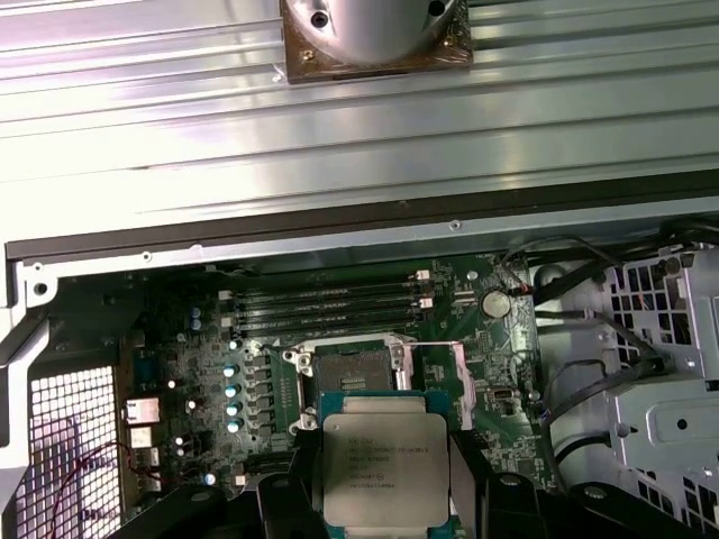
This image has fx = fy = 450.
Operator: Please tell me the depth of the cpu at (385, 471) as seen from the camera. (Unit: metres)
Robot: 0.152 metres.
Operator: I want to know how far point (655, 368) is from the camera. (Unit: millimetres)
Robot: 270 millimetres.
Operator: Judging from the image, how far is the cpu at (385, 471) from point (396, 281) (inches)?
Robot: 7.8 inches.
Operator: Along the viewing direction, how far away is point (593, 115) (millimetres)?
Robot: 363 millimetres.
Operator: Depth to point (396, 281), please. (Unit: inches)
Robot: 13.4 inches.
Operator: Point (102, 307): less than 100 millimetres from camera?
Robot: No.
